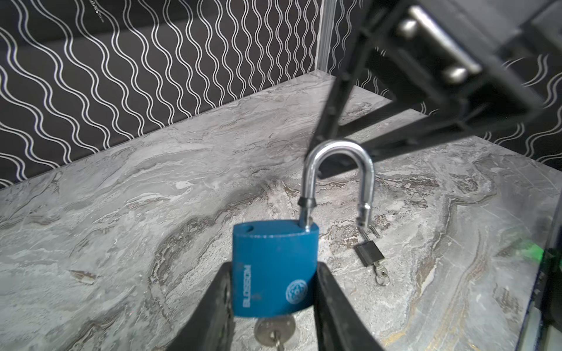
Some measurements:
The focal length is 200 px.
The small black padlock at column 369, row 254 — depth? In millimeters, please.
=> 297 mm
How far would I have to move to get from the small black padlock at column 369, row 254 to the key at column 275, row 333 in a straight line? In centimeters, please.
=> 26.0 cm
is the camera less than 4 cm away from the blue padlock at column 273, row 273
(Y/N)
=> N
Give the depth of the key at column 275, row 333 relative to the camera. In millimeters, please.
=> 86 mm
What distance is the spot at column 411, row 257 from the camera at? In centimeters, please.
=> 30.2 cm
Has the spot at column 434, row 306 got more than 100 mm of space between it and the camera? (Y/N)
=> Y
